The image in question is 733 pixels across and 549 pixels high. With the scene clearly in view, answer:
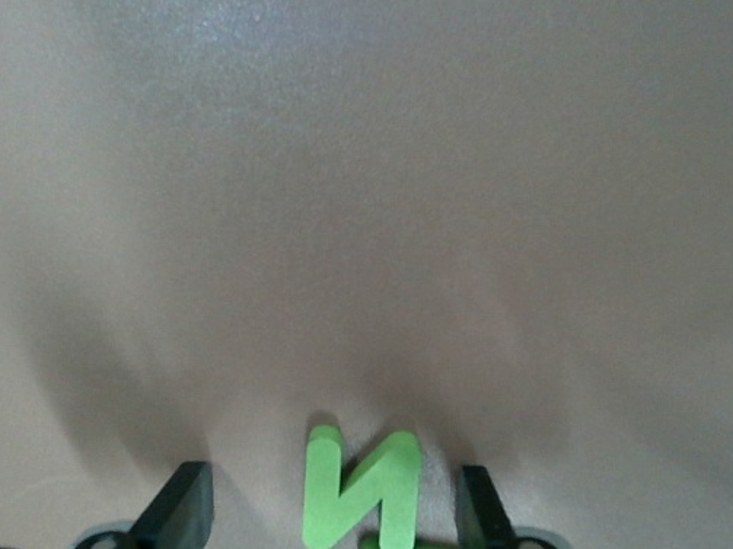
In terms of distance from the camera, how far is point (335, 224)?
14.3 centimetres

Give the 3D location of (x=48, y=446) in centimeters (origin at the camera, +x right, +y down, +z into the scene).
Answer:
(-8.7, 4.7, 15.3)

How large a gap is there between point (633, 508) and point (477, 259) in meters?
0.080

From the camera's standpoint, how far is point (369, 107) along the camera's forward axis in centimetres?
13.9

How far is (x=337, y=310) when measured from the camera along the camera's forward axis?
14.5 centimetres

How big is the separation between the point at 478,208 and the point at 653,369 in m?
0.062

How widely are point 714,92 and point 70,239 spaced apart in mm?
164

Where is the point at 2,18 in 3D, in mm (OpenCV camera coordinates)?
(-90, -63, 140)

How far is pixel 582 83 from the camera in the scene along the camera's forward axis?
137mm

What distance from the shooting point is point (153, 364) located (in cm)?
14.9

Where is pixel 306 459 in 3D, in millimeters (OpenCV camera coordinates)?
(-15, 47, 143)

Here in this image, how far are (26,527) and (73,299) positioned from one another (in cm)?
6.8

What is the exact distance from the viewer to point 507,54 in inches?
5.38

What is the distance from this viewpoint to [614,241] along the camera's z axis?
14.1cm

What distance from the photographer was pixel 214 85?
0.140m

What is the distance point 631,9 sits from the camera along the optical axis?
0.441 feet

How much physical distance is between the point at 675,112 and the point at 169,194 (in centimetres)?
12.6

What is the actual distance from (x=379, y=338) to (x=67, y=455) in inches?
3.62
